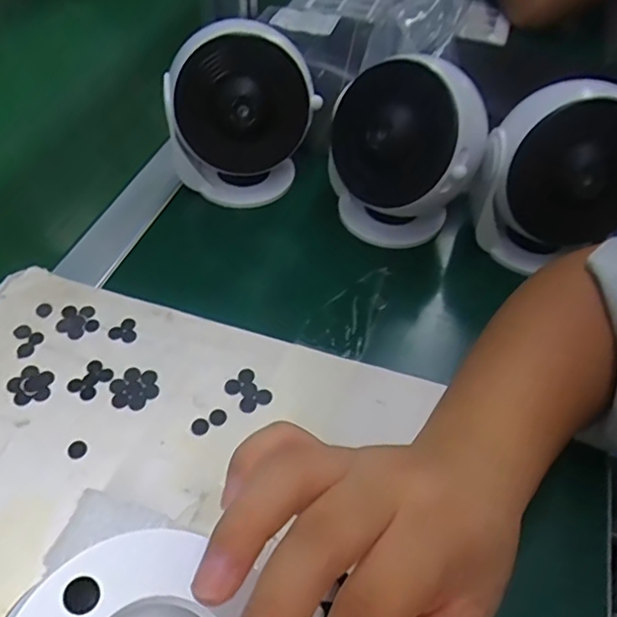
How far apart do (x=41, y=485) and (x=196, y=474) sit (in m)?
0.084

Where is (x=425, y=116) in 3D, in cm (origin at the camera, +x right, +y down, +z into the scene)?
(7.7, -12.6, 37.1)

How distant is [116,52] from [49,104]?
31.3cm

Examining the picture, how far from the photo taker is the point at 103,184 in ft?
5.789

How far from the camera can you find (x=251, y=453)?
0.187m

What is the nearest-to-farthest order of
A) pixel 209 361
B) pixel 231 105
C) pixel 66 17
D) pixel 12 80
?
pixel 209 361, pixel 231 105, pixel 66 17, pixel 12 80

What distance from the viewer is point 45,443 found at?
1.068 feet

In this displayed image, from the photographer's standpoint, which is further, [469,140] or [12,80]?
[12,80]

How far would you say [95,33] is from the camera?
1378 mm

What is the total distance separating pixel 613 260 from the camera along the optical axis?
298mm

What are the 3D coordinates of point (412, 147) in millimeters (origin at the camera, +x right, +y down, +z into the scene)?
(69, -108, 378)

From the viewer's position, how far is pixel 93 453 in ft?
1.059

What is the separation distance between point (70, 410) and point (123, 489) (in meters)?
0.063

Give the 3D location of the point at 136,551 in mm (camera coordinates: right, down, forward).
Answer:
(-53, 75, 175)

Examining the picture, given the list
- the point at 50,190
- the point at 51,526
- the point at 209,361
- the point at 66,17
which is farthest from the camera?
the point at 50,190

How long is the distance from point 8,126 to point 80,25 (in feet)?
1.446

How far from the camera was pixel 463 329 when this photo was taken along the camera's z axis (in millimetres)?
422

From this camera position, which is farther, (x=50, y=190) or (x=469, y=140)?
(x=50, y=190)

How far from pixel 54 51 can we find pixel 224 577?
1.622m

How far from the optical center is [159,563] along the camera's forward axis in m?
0.175

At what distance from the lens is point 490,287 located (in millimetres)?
428

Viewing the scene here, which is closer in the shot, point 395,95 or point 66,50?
point 395,95

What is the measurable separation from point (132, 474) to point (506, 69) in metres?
0.558
